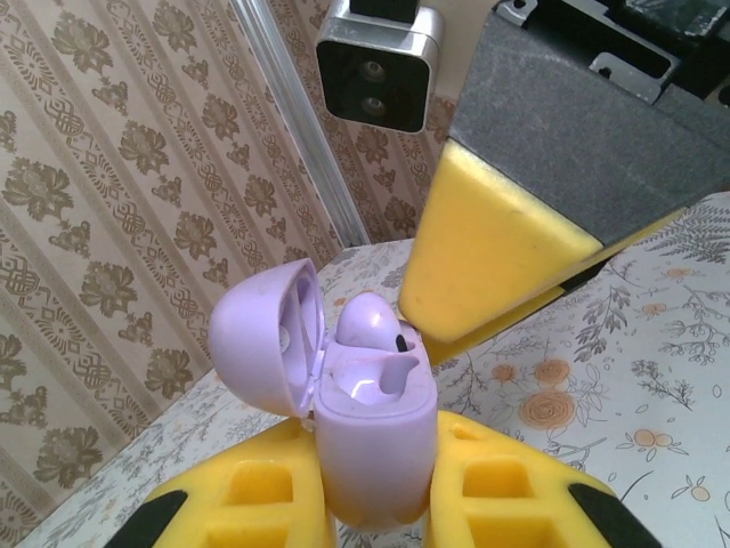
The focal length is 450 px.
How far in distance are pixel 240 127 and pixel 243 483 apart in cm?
73.4

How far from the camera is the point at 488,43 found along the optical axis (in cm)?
8.9

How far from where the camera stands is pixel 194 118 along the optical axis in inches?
26.05

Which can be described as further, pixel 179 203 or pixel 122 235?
pixel 179 203

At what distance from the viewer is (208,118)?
67.9cm

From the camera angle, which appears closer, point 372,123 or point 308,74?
point 372,123

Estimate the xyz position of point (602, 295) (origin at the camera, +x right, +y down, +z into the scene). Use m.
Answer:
(0.220, 0.019, 0.415)

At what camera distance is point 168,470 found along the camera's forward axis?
0.441m

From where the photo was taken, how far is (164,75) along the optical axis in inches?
24.80

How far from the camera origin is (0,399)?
46.2cm

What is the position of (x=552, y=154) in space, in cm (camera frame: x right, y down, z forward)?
(3.4, -2.2, 8.2)

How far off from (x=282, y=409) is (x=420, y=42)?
0.124 meters

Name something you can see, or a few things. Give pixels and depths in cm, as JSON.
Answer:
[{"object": "lid", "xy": [265, 333], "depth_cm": 6.6}]

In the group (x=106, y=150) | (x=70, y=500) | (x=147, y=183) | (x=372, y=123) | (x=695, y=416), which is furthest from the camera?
(x=147, y=183)

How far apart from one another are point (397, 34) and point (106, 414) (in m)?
0.570

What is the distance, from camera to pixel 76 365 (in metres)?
0.518

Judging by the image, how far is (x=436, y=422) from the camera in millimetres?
69
